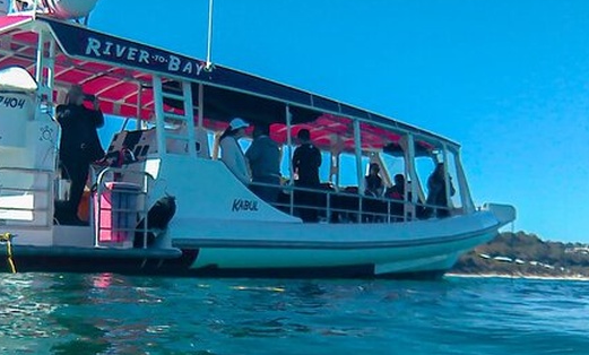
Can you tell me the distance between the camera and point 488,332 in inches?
232

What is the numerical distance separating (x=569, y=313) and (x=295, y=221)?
4331mm

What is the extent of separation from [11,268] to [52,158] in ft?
6.20

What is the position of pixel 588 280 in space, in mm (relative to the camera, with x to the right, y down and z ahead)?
(10693, 3764, 30486)

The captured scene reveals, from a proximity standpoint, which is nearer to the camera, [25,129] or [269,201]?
[25,129]

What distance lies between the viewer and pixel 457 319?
6.70 metres

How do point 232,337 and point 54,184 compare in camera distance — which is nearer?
point 232,337

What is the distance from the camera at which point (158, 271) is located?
9597 mm

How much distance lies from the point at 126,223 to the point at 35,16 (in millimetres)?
2542

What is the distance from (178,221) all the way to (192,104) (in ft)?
6.73

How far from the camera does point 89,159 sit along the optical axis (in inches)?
379

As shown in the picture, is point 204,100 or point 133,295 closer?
point 133,295

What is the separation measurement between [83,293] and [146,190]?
3.18 meters

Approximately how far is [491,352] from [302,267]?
6707 mm

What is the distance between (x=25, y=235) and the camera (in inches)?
354

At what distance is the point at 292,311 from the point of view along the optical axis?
6446 mm

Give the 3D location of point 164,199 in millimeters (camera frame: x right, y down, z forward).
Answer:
(-1558, 264, 9764)

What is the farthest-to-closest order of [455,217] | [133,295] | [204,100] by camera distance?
[455,217] > [204,100] > [133,295]

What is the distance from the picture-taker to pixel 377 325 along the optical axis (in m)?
5.89

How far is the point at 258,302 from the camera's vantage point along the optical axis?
6.99 meters

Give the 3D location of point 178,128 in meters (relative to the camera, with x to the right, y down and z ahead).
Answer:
(-1.71, -0.72, 11.93)

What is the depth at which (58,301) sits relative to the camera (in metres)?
5.74

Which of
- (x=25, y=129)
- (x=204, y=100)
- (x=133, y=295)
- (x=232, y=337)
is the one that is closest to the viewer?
(x=232, y=337)
